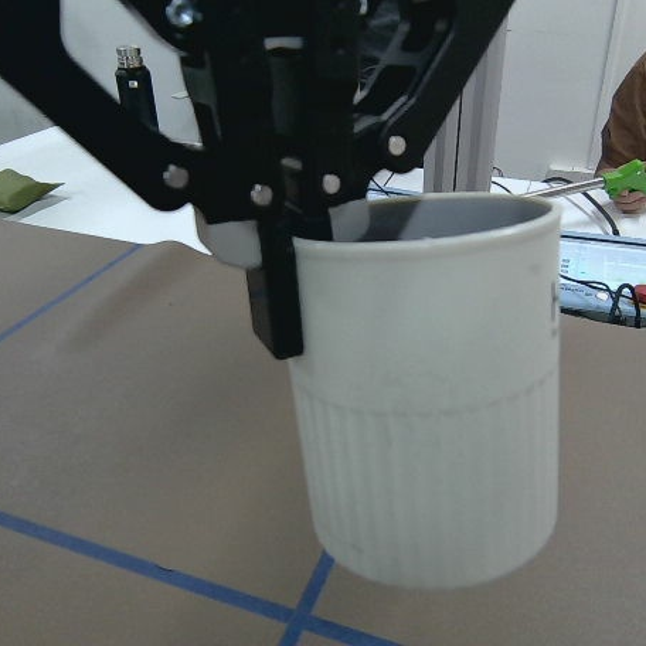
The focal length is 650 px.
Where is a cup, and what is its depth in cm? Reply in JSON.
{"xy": [424, 377], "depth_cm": 16.8}
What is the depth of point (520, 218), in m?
0.202
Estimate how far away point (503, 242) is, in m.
0.161
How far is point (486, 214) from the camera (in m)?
0.211
